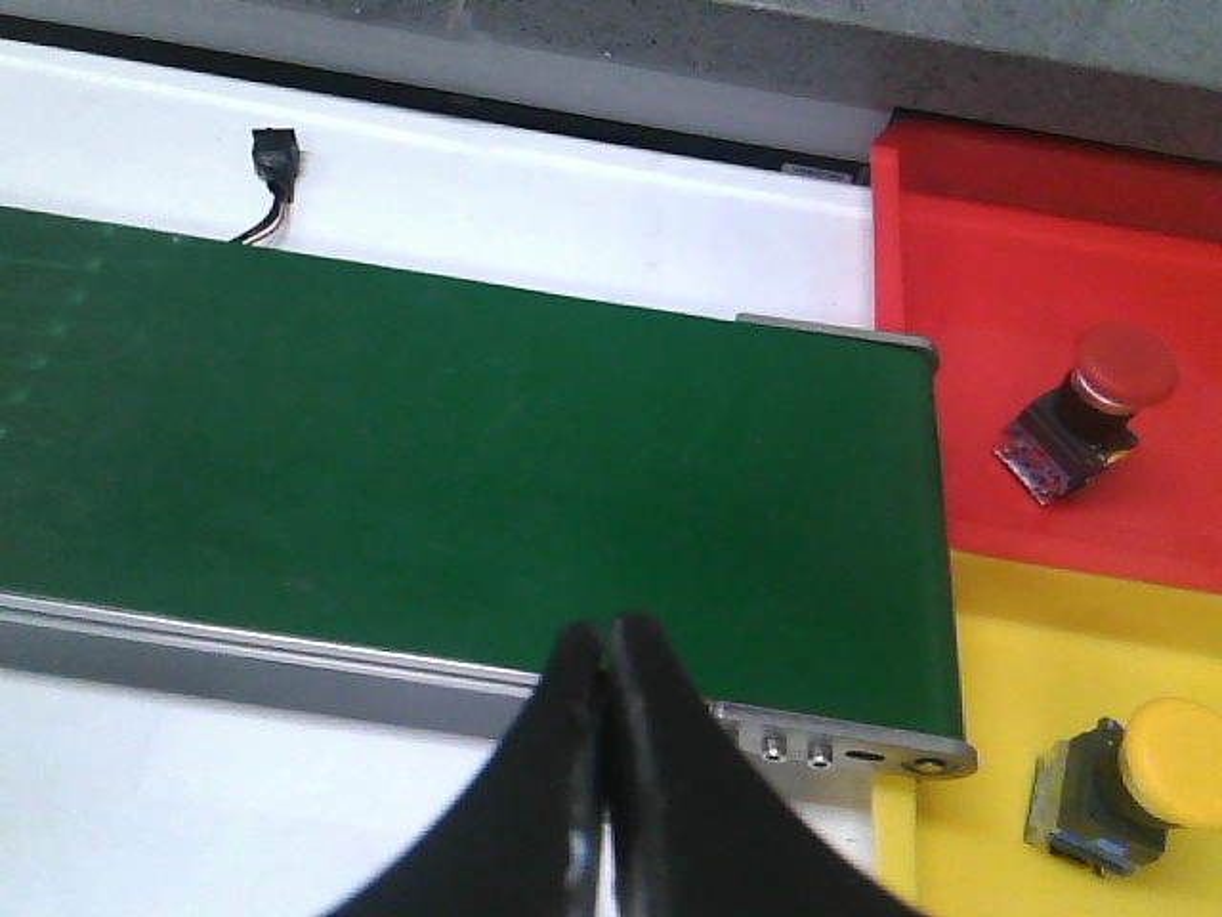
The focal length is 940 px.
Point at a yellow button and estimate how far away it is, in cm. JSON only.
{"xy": [1144, 774], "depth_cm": 27.3}
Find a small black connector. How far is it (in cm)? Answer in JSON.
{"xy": [273, 161], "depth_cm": 46.7}
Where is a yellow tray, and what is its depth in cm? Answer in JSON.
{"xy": [1012, 652], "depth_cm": 36.6}
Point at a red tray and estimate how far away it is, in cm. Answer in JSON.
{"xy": [1012, 230], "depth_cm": 50.3}
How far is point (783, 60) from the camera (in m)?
0.452
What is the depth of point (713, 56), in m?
0.457
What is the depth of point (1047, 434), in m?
0.387
